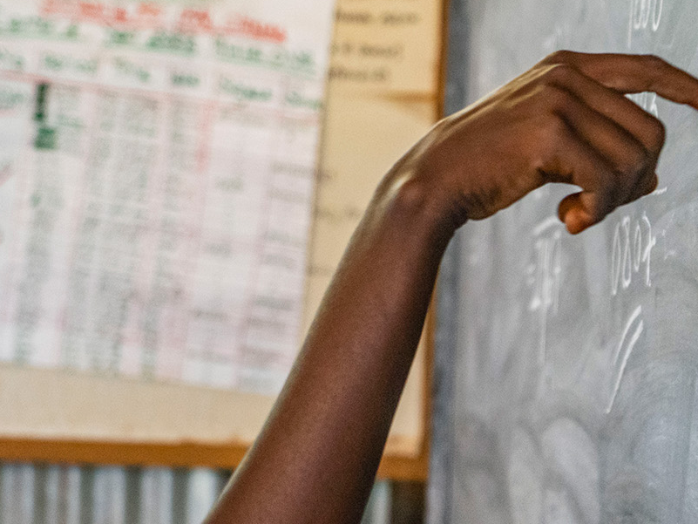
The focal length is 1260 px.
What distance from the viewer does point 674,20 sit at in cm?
114

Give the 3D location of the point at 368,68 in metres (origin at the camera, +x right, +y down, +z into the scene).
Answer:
(0.03, -0.36, 2.40)

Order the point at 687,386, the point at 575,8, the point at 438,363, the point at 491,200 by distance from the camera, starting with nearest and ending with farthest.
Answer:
1. the point at 491,200
2. the point at 687,386
3. the point at 575,8
4. the point at 438,363

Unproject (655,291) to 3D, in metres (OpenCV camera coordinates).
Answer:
(0.27, 0.03, 1.16)

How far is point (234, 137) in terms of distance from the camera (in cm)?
239

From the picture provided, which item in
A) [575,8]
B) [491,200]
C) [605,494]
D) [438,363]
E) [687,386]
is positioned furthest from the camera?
[438,363]

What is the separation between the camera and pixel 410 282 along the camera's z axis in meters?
0.77

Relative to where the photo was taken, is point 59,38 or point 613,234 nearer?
point 613,234

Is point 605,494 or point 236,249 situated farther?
point 236,249

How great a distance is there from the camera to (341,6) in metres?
2.40

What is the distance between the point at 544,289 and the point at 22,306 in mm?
1144

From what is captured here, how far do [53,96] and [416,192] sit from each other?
172 centimetres

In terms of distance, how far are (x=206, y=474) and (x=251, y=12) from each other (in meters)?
0.88

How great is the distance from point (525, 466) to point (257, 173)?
3.06 ft

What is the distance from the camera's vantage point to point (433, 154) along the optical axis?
2.62 ft

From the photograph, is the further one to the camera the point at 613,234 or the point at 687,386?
the point at 613,234

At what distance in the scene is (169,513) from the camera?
94.6 inches

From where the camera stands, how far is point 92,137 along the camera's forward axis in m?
2.37

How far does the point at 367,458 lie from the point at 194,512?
1729 millimetres

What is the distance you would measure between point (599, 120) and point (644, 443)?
47cm

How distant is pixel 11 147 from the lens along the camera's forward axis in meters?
2.36

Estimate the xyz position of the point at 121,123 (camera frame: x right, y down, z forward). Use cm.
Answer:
(-43, -26, 237)

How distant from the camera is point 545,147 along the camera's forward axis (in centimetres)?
77
